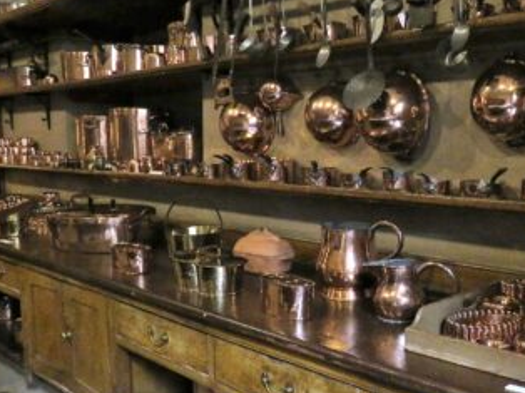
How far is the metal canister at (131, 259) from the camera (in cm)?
219.3
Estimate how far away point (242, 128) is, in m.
2.389
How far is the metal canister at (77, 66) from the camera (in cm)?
304.9
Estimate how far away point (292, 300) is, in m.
1.648
